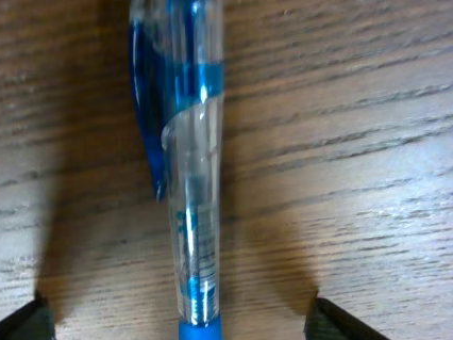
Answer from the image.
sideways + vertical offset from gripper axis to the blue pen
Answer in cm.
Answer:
left 0.0 cm, up 7.2 cm
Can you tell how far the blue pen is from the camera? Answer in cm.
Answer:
5.4 cm
